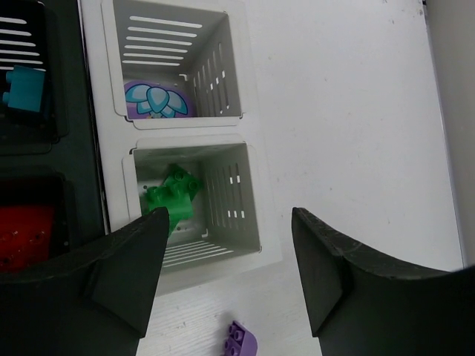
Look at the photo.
### Where would you grab the black bin at (67, 159), its right or left side, to pull it in toward the middle of the image?
right

### If the camera image were accidentally flipped horizontally twice, which side of the gripper would the green lego at (176, 197) be on, right or left?
left

### Which arrow key, right or left, moves a cursor on this image from the teal brick at (24, 89) toward the green lego at (176, 197)?
right

